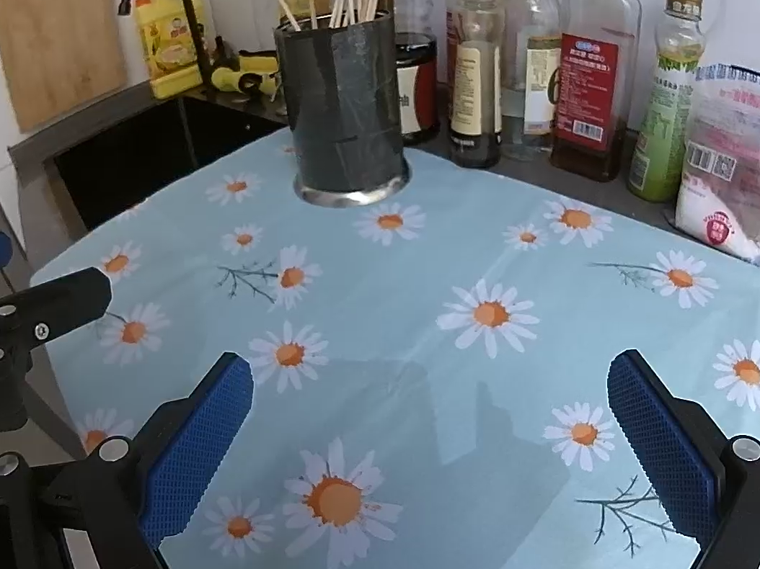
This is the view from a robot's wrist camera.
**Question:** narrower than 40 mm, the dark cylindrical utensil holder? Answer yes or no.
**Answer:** No.

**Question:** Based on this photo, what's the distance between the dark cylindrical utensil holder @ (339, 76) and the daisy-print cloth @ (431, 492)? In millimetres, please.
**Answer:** 302 mm.

